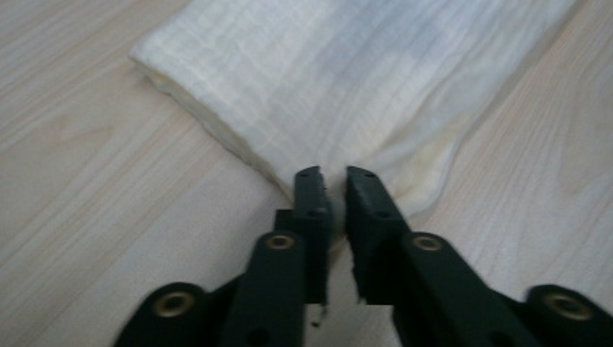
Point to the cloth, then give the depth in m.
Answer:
(347,80), 0.131 m

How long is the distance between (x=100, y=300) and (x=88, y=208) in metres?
0.037

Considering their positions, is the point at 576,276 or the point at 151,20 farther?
the point at 151,20

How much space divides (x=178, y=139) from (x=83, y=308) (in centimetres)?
7.3

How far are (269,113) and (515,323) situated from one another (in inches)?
3.90

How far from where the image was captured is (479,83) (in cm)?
13.9

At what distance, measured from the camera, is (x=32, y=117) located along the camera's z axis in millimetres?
142

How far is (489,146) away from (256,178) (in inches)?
3.90

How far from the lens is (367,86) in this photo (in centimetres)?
12.8

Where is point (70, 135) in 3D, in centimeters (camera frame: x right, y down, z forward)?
(-10.5, -1.7, 13.8)

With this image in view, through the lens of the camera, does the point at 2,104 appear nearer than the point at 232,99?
No

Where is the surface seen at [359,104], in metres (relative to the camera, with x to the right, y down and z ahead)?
(0.021, -0.027, 0.124)

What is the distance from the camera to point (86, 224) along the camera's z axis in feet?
0.407

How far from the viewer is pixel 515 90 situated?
14.3cm

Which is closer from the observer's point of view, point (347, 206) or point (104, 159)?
point (347, 206)

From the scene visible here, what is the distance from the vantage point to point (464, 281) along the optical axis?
5.8 centimetres

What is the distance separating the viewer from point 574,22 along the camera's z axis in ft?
0.515

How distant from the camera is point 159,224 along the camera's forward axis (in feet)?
0.405
